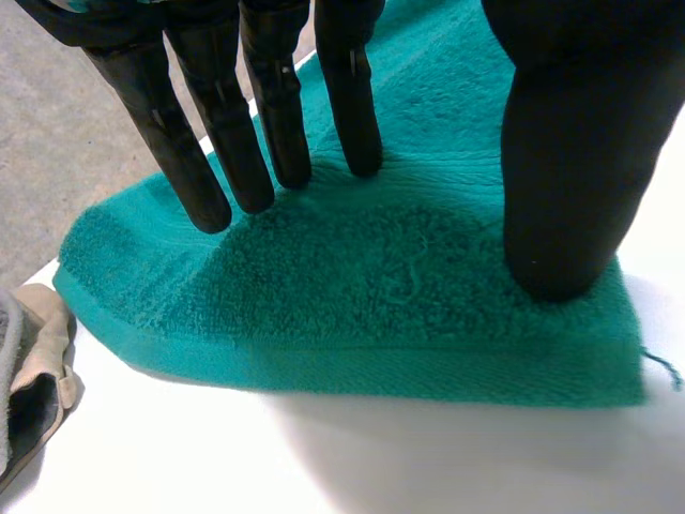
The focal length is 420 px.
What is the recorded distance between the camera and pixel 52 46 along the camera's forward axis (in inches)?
21.13

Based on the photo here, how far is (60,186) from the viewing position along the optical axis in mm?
566

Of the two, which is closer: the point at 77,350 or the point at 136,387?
the point at 136,387

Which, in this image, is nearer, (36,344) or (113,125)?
(36,344)

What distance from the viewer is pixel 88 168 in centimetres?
58.1

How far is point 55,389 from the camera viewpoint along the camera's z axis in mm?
191

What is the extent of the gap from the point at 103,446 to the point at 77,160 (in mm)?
536

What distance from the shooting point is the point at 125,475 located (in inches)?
5.63

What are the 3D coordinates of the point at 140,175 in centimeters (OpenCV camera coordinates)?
(-30.2, -12.7, 62.2)

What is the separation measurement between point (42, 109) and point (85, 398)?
1.681ft

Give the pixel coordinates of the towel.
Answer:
[375, 301]

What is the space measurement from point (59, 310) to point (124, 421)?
0.15 metres

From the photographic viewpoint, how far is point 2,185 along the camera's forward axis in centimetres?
53.1

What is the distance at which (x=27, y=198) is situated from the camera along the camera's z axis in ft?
1.80

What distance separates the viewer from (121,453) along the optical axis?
153mm

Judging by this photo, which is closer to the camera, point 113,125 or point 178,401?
point 178,401

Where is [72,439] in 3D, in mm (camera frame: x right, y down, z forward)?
(-113, 75, 173)
